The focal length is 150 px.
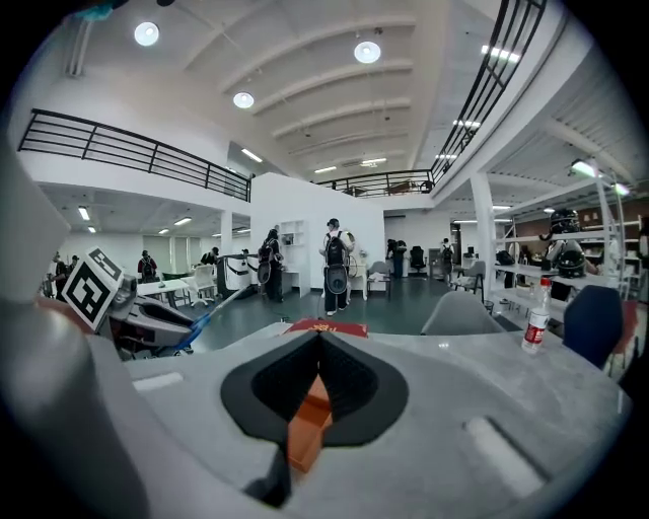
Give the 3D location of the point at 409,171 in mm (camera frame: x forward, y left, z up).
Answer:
(4308, -2901, 2770)

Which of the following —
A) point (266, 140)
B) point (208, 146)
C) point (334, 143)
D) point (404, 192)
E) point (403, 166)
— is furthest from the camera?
point (403, 166)

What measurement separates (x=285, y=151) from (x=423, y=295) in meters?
7.944

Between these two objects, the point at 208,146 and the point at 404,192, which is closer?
the point at 208,146

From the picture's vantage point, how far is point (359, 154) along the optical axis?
269.14 inches

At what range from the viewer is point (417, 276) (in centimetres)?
503.8

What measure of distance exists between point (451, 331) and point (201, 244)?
9.718m

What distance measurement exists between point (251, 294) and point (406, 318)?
11.339 ft

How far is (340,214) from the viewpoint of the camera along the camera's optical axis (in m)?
3.606

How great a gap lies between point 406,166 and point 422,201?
3.997 meters

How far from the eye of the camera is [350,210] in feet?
11.583

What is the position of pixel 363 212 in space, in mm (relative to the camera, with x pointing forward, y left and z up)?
(3442, -981, 1007)

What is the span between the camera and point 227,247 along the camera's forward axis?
12.761 ft

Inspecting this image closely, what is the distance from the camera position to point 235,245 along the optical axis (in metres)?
6.961

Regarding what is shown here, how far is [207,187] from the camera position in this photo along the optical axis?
3.399 meters

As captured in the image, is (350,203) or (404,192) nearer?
(350,203)

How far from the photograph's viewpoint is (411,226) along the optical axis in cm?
498.6

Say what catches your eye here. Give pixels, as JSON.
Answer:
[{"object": "orange box", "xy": [305, 426]}]
